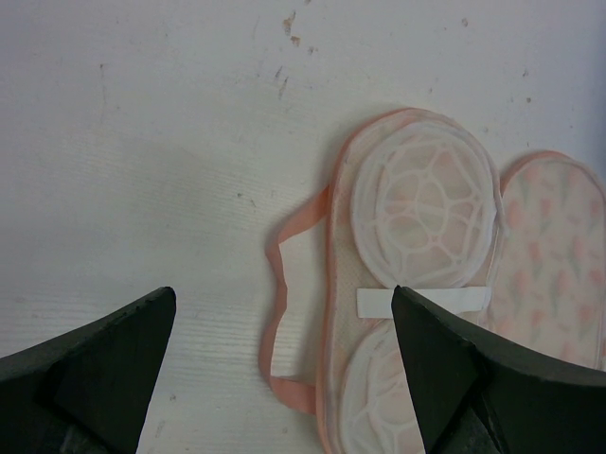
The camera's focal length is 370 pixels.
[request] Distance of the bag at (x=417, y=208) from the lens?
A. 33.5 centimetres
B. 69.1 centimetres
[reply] A
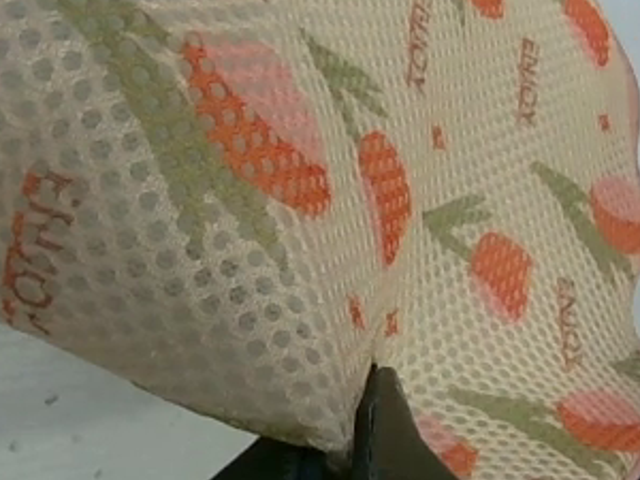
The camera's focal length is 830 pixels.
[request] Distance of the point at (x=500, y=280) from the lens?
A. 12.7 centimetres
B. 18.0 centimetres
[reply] B
